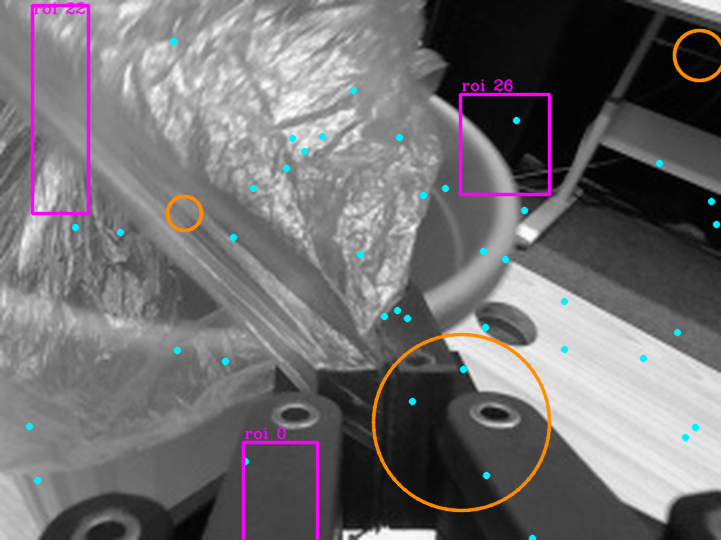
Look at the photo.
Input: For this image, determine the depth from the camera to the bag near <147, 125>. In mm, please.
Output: 123
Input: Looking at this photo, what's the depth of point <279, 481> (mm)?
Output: 59
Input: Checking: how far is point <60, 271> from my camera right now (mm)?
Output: 121
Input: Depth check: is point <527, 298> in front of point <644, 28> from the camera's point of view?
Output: Yes
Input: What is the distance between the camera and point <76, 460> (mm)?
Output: 120
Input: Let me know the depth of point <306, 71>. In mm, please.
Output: 149
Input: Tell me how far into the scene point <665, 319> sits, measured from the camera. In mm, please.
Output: 1670
